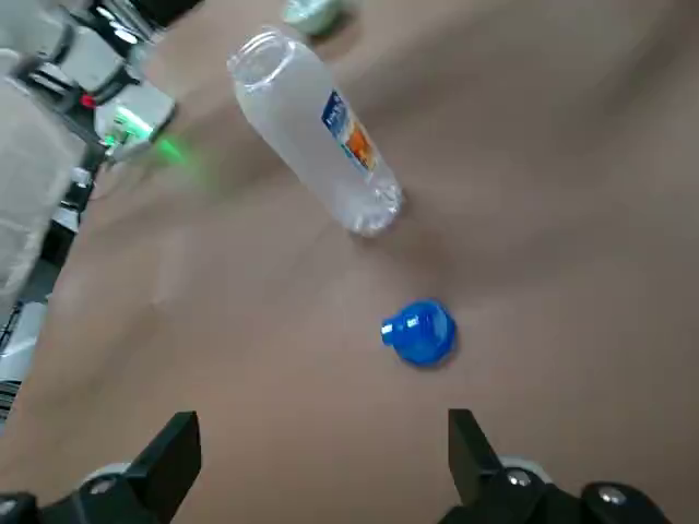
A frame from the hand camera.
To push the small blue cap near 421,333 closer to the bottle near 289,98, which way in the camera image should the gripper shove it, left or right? left
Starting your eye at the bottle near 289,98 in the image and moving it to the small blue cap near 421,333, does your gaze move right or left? right
